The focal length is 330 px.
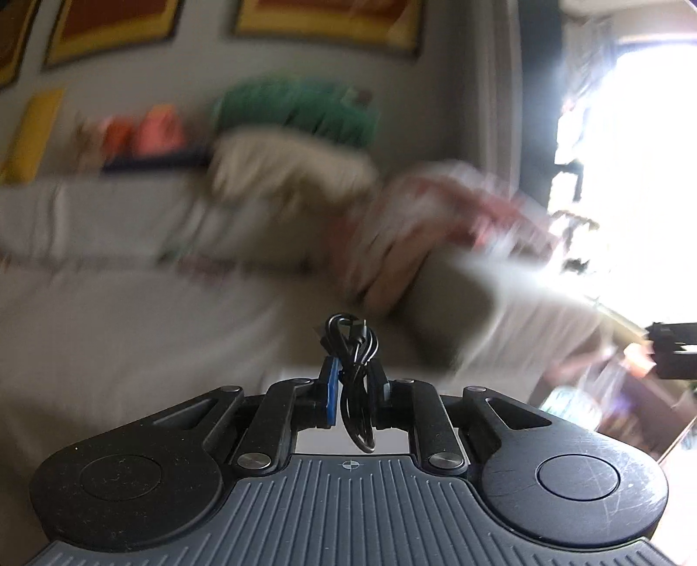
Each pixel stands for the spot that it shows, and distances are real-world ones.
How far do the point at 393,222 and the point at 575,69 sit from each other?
158.8cm

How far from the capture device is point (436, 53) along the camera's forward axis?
3.227 ft

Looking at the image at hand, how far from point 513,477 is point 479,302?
39.3 centimetres

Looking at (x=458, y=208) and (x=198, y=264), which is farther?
(x=198, y=264)

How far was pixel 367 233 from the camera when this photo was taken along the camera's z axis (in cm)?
70.4

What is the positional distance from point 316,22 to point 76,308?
3.850 ft

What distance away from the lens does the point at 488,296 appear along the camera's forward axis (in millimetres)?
405

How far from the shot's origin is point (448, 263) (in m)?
0.53

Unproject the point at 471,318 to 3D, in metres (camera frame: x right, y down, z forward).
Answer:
(0.162, 0.040, 0.416)

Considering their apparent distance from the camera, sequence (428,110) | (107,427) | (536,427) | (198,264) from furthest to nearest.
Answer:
(428,110) > (198,264) > (107,427) > (536,427)

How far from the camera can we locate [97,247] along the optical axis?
0.80m

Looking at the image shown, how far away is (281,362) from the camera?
1.700 ft

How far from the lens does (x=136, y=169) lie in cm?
78.1

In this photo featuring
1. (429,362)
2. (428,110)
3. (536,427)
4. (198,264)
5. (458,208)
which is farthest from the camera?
(428,110)

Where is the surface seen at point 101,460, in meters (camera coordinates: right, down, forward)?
(-0.056, 0.039, 0.050)

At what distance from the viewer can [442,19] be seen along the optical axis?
0.92 meters

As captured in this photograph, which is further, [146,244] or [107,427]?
[146,244]

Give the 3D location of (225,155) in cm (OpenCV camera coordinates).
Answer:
(-33.2, -35.5, 77.8)

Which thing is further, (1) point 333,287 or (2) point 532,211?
(1) point 333,287

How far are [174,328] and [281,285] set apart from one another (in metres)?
0.31

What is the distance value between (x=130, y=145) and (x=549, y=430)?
1209 millimetres

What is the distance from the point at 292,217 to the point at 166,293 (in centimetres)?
40.4

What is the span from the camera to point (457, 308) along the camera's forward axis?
47.0 centimetres
